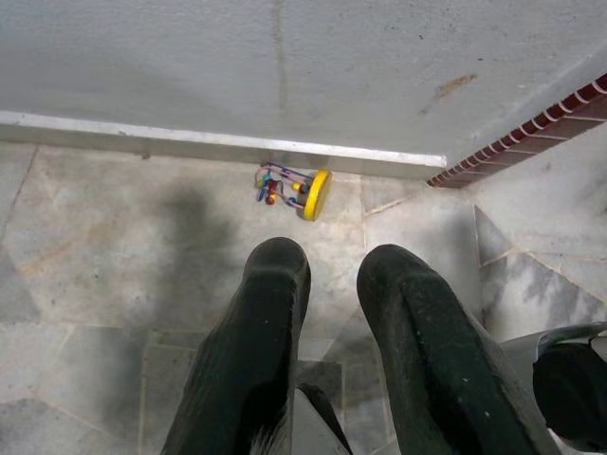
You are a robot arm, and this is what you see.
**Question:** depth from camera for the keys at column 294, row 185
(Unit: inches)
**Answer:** about 25.9 inches

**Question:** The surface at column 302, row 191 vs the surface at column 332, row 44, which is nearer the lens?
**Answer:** the surface at column 332, row 44

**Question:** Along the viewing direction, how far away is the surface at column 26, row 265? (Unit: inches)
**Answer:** about 24.2 inches

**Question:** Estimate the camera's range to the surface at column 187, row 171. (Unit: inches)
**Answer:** about 25.8 inches

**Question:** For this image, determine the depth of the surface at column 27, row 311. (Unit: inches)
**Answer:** about 23.8 inches

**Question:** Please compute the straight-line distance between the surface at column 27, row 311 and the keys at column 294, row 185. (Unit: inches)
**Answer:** about 18.5 inches

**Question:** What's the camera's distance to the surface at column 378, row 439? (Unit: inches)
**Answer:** about 24.7 inches

